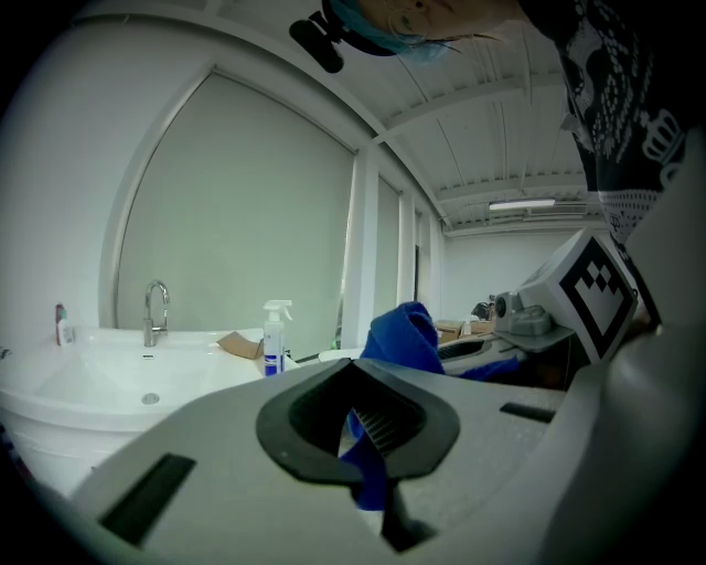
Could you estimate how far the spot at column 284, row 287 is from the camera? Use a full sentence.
The depth of the spot at column 284, row 287 is 108 cm.
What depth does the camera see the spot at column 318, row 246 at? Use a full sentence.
Along the camera's viewing axis, the spot at column 318, row 246 is 128 cm out.
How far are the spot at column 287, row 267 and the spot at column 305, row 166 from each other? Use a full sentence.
The direct distance between the spot at column 287, row 267 and the spot at column 305, row 166 works out to 81 cm.
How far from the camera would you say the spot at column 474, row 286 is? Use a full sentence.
Looking through the camera, the spot at column 474, row 286 is about 297 cm away.
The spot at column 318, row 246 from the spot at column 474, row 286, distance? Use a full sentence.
The real-world distance between the spot at column 318, row 246 and the spot at column 474, row 286 is approximately 333 cm.
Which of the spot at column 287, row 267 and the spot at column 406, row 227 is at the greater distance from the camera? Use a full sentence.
For the spot at column 287, row 267 versus the spot at column 406, row 227, the deeper object is the spot at column 406, row 227.
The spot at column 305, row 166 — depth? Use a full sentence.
The distance from the camera to the spot at column 305, row 166 is 114 cm.
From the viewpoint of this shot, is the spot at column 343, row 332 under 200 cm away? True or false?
true
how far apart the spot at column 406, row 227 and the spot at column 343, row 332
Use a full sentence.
The spot at column 343, row 332 lies at a distance from the spot at column 406, row 227 of about 168 cm.
